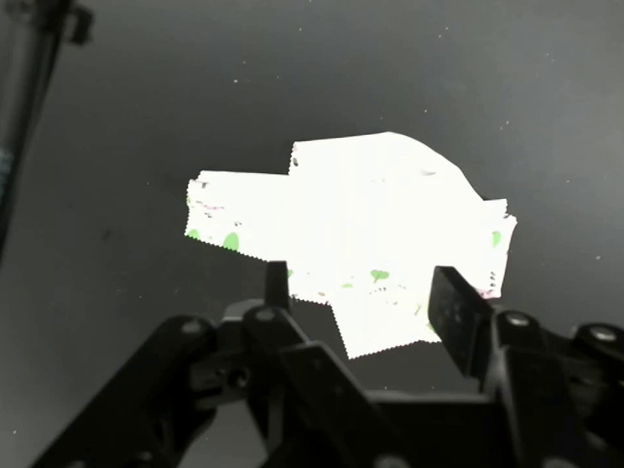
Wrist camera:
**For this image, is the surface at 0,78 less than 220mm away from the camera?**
no

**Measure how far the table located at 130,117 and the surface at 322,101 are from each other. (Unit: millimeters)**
Estimated: 137mm.

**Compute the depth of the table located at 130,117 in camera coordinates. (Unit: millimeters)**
I'd say 335mm.

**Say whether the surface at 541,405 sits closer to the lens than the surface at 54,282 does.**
yes

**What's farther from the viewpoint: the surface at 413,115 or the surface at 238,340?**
Looks like the surface at 413,115.

